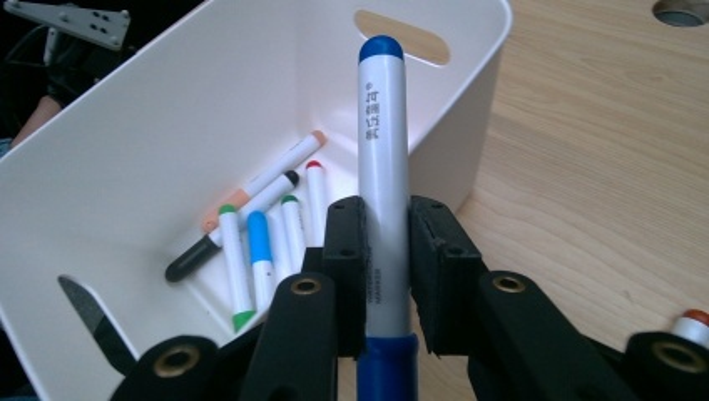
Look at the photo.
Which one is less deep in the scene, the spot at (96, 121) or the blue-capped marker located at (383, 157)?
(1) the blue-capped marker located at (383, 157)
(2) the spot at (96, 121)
1
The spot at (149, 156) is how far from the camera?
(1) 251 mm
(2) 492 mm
1
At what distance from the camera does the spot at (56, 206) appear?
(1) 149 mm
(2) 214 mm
2
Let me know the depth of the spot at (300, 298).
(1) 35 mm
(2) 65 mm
2
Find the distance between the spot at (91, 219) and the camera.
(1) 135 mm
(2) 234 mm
2
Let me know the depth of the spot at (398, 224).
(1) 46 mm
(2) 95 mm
2
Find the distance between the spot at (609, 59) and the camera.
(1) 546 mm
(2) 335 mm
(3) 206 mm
2
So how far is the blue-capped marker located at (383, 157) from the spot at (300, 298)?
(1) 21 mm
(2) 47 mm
2
